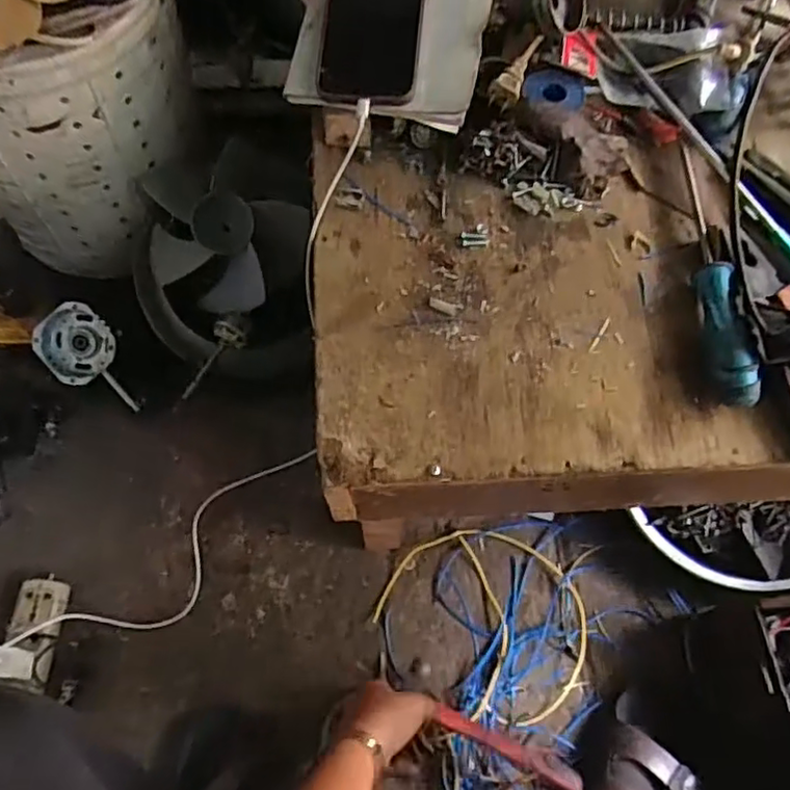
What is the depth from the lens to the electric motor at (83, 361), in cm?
76.3
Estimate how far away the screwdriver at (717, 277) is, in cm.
49.6
